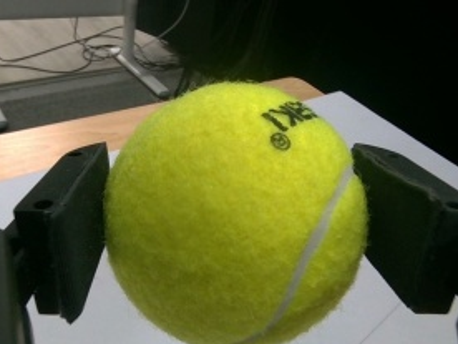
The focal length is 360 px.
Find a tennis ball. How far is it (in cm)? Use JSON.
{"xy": [236, 203], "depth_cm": 7.6}
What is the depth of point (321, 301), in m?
0.083
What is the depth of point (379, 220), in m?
0.093
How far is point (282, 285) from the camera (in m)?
0.078
